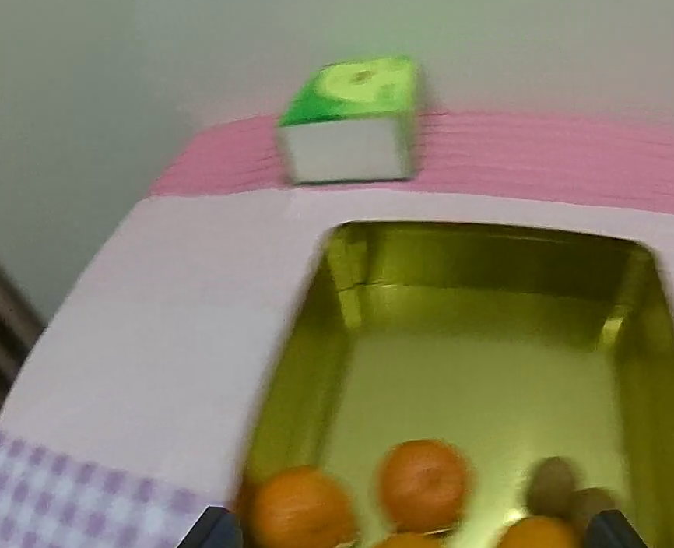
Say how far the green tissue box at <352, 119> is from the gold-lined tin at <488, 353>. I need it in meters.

0.198 m

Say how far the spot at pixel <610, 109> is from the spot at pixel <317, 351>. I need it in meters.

0.361 m

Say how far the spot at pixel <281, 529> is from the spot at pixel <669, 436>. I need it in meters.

0.168 m

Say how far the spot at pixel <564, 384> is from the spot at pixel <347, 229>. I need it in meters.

0.138 m

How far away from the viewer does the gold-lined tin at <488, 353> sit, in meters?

0.234 m

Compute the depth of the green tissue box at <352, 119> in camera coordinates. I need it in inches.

13.3 in

